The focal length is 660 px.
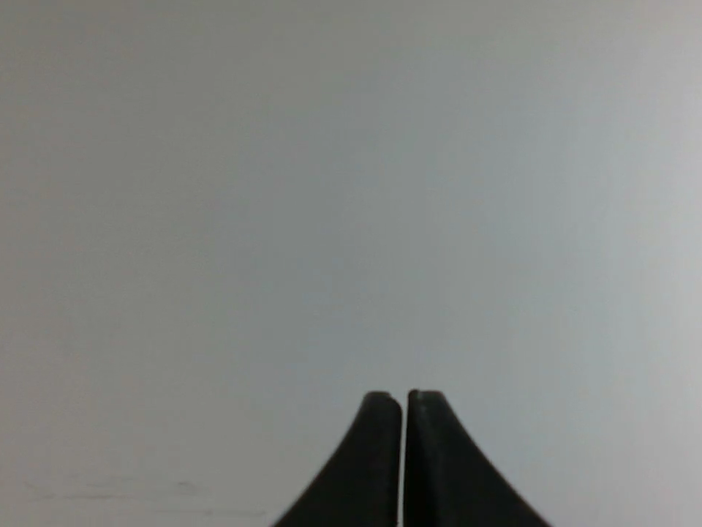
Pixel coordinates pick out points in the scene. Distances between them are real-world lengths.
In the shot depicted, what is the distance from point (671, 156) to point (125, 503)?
1.235ft

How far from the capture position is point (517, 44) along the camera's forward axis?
1.274ft

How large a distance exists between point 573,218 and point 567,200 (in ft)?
0.037

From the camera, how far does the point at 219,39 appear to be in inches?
15.36

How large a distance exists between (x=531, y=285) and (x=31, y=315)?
28.7 centimetres

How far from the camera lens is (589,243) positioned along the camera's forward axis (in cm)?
38.5

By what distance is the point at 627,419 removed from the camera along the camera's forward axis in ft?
1.257

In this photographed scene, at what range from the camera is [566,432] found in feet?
1.255

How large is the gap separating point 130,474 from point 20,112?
0.215 meters

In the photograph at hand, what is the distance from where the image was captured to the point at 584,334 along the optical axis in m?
0.384

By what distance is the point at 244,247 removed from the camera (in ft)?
1.264

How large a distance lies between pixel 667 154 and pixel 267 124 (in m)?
0.238

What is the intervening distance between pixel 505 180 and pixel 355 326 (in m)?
0.124

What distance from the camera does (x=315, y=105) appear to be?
15.26 inches

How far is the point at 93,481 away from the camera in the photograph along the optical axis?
0.383 metres

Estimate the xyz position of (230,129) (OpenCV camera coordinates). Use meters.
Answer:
(-0.069, -0.077, 0.388)

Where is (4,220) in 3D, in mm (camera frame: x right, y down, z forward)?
(-195, -24, 389)

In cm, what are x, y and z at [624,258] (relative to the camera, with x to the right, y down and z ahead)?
(16.3, -0.3, 38.5)
